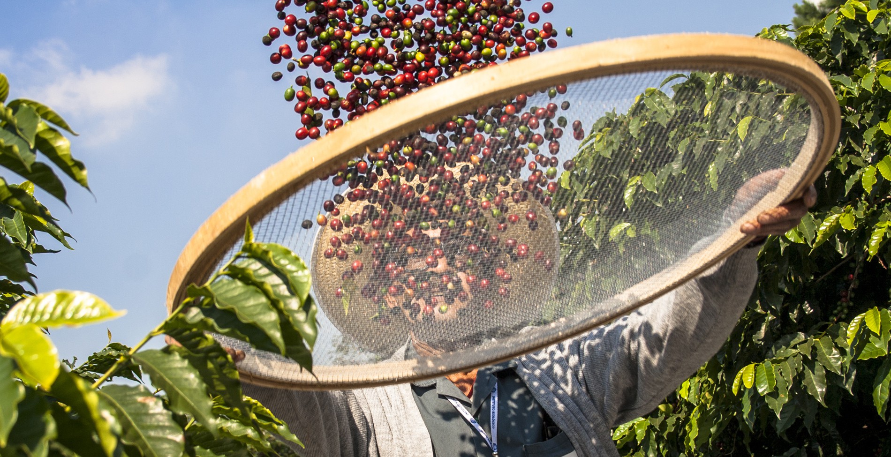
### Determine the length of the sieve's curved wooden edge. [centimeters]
63.6 centimeters.

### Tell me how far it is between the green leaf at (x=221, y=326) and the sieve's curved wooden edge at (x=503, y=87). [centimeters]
35.0 centimeters.

